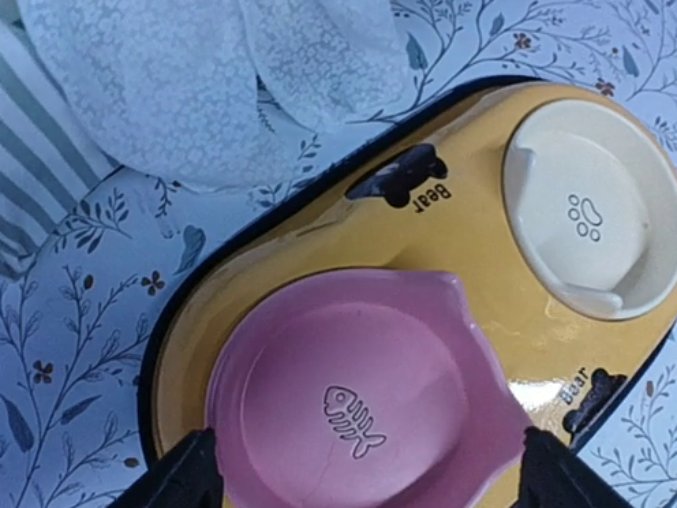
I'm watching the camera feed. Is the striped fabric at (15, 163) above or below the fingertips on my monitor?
The striped fabric at (15, 163) appears above the fingertips in the picture.
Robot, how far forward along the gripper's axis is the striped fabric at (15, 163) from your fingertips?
I'd say 10cm.
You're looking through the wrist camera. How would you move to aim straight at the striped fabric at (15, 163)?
The move is 16cm to the left and 4cm up.
